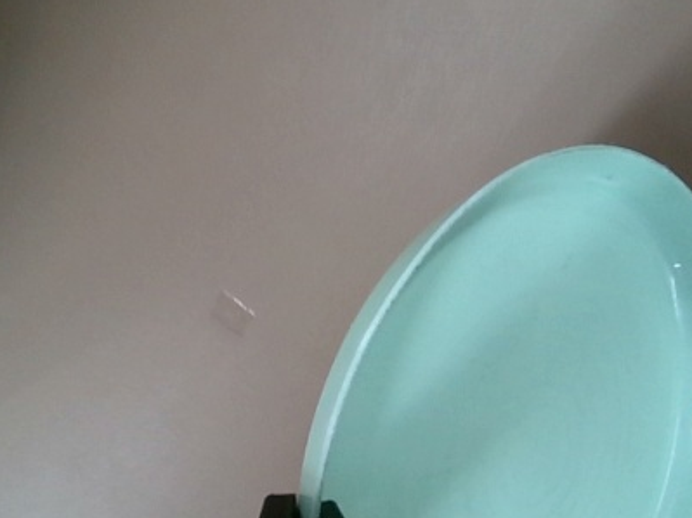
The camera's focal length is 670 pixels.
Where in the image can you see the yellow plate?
Not in view
Locate the green plate with one point.
column 552, row 397
